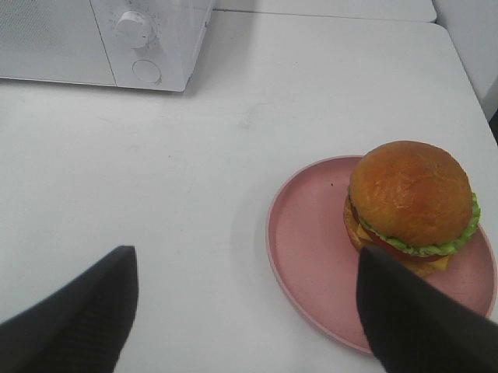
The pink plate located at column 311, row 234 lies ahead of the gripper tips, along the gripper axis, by 9.3 inches.
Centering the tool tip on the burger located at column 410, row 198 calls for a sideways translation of 5.1 inches to the right.
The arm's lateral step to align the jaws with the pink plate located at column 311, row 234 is 2.6 inches to the right.
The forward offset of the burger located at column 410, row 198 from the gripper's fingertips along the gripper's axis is 6.8 inches.
